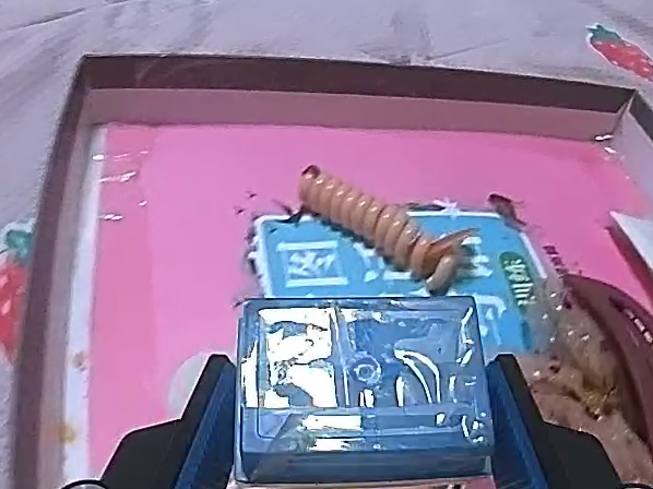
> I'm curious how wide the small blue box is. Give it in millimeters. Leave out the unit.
40
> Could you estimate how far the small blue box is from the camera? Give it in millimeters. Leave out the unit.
105
